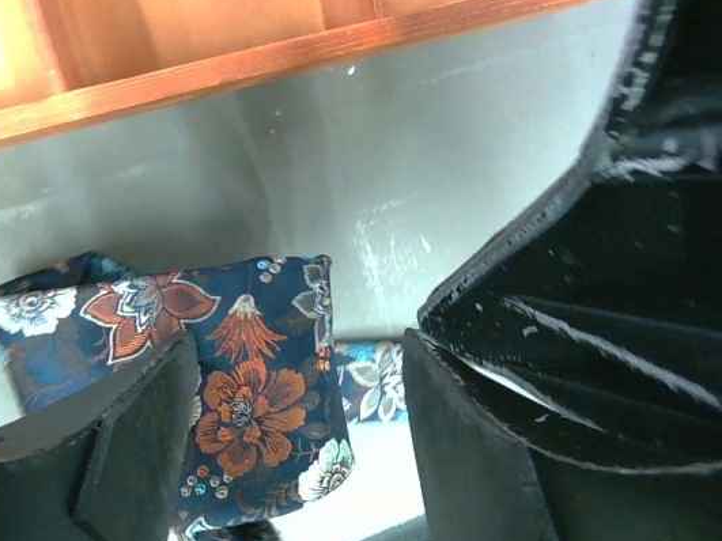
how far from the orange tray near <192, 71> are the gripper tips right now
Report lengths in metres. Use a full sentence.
From the fingertips, the distance to the orange tray near <192, 71> comes to 0.078 m.
